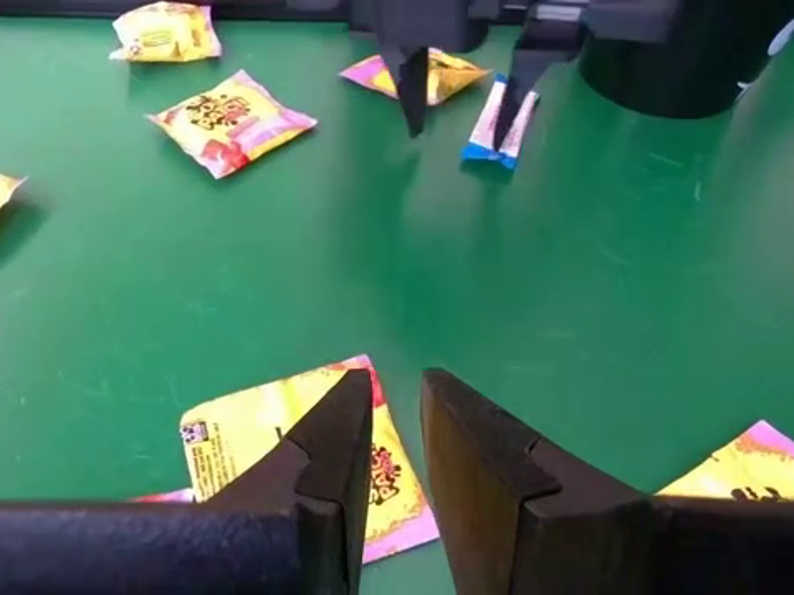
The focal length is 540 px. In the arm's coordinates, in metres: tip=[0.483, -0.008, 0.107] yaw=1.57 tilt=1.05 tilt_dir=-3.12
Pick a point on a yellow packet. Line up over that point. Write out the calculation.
Yellow packet: pixel (248, 432)
Where the gripper would land: (390, 549)
Offset right in the image ≈ -0.055 m
Offset up in the image ≈ 0.042 m
Image right, in the arm's axes = (cos(yaw), sin(yaw)) = (cos(1.57), sin(1.57)) = (0.001, 1.000)
Image up, in the arm's axes = (-sin(yaw), cos(yaw)) = (-1.000, 0.001)
Move = offset right × image right + offset up × image up = -0.055 × (0.001, 1.000) + 0.042 × (-1.000, 0.001) = (-0.042, -0.055) m
Target = tip + move = (0.483, -0.008) + (-0.042, -0.055) = (0.441, -0.063) m
Length of the move = √((-0.042)² + (-0.055)²) = 0.069 m
Lined up before moving (within 0.02 m)? 0.069 ≥ 0.02, so no
